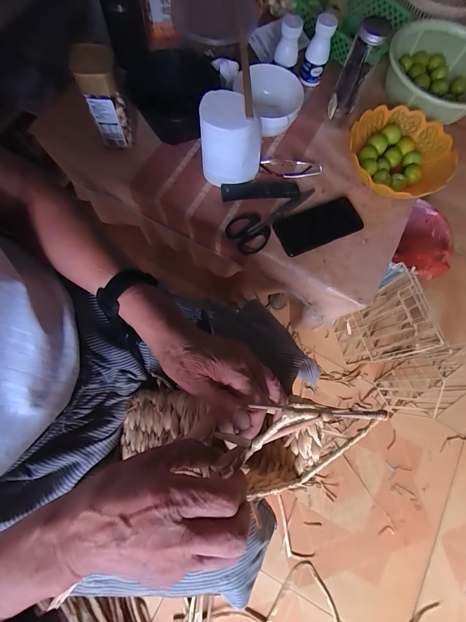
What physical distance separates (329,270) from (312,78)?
17.27 inches

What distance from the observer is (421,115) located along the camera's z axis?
56.8cm

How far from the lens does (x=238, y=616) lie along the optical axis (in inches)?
28.44

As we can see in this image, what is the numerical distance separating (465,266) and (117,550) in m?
1.25

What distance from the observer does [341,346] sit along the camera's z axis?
3.033 ft

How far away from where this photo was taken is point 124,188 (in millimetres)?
570

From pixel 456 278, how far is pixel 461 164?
1.382ft

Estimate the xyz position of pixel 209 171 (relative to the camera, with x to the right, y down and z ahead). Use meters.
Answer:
(-0.042, -0.256, 0.532)

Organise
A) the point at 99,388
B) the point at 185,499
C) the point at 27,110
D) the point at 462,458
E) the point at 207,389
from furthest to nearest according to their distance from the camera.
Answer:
the point at 462,458 > the point at 27,110 > the point at 99,388 > the point at 207,389 > the point at 185,499

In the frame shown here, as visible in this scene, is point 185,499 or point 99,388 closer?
point 185,499

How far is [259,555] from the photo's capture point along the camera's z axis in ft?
1.26

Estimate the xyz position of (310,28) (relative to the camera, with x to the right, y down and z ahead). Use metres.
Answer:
(0.171, -0.627, 0.642)

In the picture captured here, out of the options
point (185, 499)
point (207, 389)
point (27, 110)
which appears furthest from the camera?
point (27, 110)

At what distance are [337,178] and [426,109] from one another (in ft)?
0.74

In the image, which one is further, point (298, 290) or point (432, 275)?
point (432, 275)

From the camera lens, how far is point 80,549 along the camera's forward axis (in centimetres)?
21.5

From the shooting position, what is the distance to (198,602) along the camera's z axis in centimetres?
70.2

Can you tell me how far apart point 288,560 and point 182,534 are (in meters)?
0.78

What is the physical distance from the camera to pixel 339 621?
2.427 ft

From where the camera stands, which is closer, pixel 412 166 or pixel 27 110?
pixel 412 166

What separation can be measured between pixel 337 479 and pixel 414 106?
93.0 cm

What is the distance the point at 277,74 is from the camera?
0.57 meters

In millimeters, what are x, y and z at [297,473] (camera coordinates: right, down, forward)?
(98, 246, 438)
